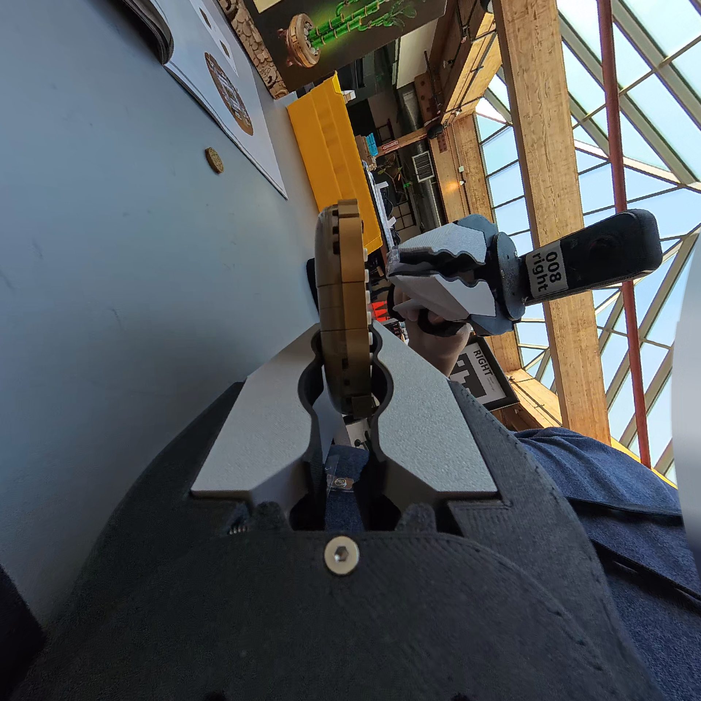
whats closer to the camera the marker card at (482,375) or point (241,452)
point (241,452)
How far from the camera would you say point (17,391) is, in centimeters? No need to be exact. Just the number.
7
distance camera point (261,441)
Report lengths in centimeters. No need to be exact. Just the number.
8
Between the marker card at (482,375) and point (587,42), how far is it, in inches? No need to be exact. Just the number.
276
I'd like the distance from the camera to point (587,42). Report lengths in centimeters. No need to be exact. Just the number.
462
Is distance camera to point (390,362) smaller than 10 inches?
yes
